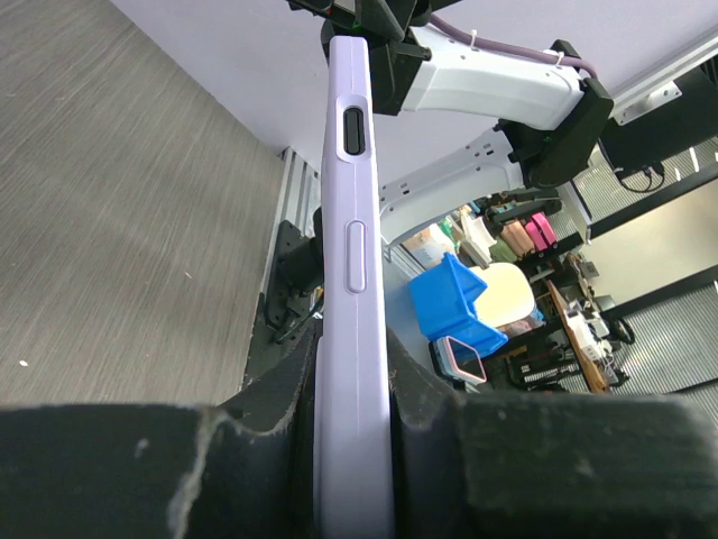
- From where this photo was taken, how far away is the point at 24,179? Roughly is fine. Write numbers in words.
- thirty-eight centimetres
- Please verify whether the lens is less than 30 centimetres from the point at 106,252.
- nope
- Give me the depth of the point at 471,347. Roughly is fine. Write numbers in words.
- ninety-five centimetres
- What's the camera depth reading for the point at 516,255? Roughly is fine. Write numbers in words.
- four hundred sixty-two centimetres
